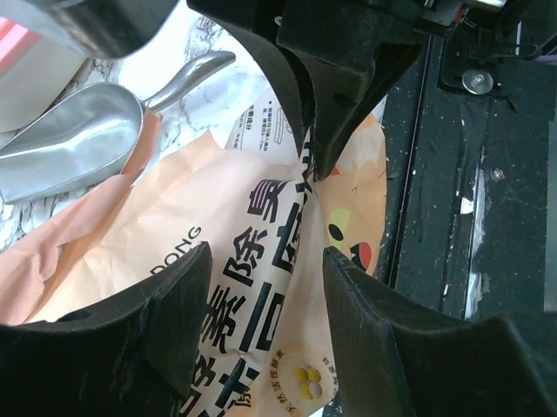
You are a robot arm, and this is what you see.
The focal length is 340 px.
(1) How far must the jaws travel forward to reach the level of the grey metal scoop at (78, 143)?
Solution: 6.9 inches in the pointing direction.
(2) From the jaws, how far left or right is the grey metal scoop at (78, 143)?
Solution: Just about 7.3 inches left.
